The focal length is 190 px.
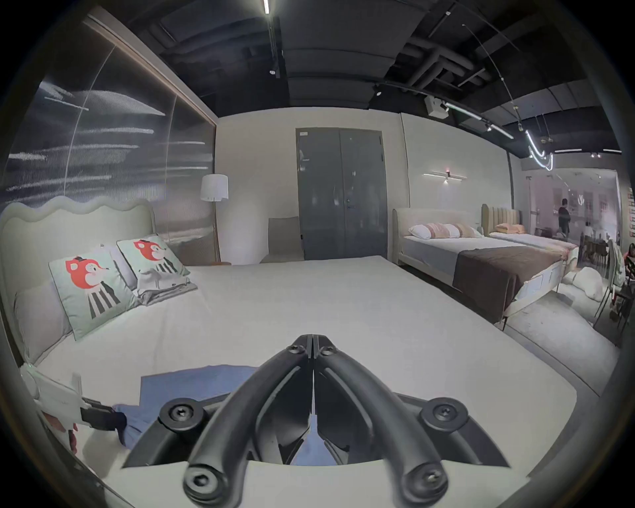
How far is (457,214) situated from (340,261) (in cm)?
298.4

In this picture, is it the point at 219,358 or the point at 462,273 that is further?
the point at 462,273

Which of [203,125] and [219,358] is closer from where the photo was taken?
[219,358]

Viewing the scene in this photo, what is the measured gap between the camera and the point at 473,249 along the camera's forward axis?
1519 millimetres

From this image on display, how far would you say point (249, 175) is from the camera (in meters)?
2.668

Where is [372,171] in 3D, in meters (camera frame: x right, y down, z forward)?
(0.897, -1.367, 2.798)

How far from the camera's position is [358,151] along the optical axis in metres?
2.719

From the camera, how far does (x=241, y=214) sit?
2.754 m

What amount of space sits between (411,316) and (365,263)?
709 millimetres

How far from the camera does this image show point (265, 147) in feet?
8.540

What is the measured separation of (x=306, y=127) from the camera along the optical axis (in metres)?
2.585

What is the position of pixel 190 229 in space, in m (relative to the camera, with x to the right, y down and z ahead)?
(-1.608, -0.328, 2.032)

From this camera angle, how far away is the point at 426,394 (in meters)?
0.256

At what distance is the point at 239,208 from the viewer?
107.75 inches

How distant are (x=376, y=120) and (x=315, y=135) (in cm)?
113.8

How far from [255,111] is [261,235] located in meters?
2.156

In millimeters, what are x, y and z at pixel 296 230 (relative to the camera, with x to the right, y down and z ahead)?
(-246, -282, 2142)

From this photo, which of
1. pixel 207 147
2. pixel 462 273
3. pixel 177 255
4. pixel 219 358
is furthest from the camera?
pixel 207 147

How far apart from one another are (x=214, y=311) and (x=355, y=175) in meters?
2.815

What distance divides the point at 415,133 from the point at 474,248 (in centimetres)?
242.4

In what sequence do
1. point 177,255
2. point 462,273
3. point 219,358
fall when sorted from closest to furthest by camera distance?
point 219,358 → point 462,273 → point 177,255

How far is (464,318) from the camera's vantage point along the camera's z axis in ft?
1.577

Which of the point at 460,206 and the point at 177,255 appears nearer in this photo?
the point at 177,255
